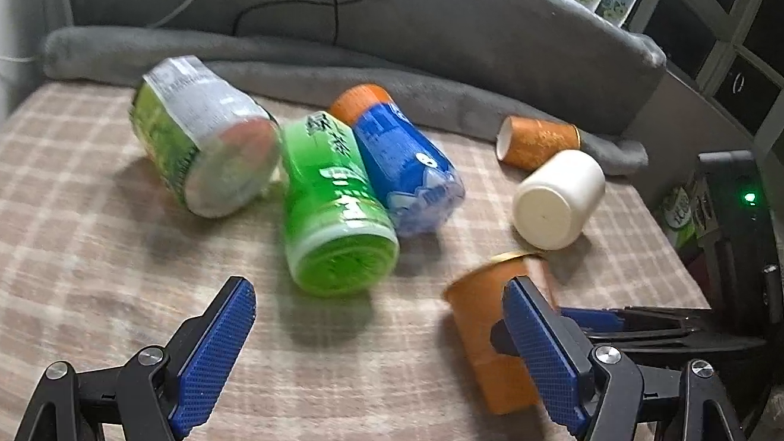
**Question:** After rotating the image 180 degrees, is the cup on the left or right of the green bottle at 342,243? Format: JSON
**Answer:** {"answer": "left"}

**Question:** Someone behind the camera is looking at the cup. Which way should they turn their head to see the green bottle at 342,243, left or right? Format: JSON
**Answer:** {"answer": "left"}

